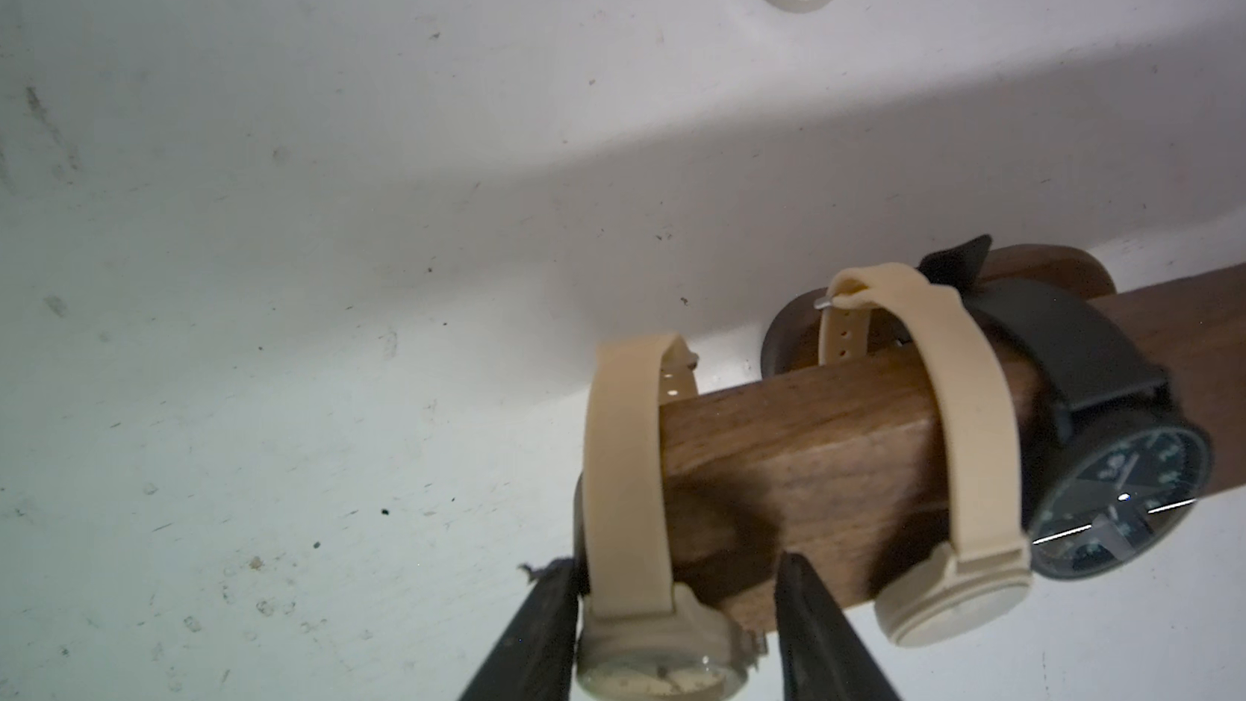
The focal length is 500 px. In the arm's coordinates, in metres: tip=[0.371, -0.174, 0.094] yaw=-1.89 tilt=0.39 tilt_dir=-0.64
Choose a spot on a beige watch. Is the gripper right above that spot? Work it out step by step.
Beige watch: pixel (656, 670)
Going straight down, the gripper lands at: (683, 581)
Gap right in the picture ~ -0.006 m
Gap up in the picture ~ -0.006 m
Picture right, in the arm's axes = (cos(yaw), sin(yaw)) = (cos(-1.89), sin(-1.89)) = (-0.314, -0.949)
Picture up, in the arm's axes = (-sin(yaw), cos(yaw)) = (0.949, -0.314)
Move = gap right * picture right + gap up * picture up = -0.006 * (-0.314, -0.949) + (-0.006) * (0.949, -0.314) = (-0.004, 0.008) m
Goal = tip + move = (0.371, -0.174) + (-0.004, 0.008) = (0.367, -0.166) m
Distance to move = sqrt((-0.004)**2 + 0.008**2) = 0.009 m
Lined up (within 0.02 m)? 0.009 < 0.02, so yes
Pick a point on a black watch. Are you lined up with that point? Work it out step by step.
Black watch: pixel (1115, 491)
Going straight down, the gripper lands at: (683, 581)
Gap right in the picture ~ 0.083 m
Gap up in the picture ~ 0.015 m
Picture right, in the arm's axes = (cos(yaw), sin(yaw)) = (cos(-1.89), sin(-1.89)) = (-0.314, -0.949)
Picture up, in the arm's axes = (-sin(yaw), cos(yaw)) = (0.949, -0.314)
Move = gap right * picture right + gap up * picture up = 0.083 * (-0.314, -0.949) + 0.015 * (0.949, -0.314) = (-0.012, -0.083) m
Goal = tip + move = (0.371, -0.174) + (-0.012, -0.083) = (0.359, -0.257) m
Distance to move = sqrt((-0.012)**2 + (-0.083)**2) = 0.084 m
Lined up (within 0.02 m)? 0.084 >= 0.02, so no
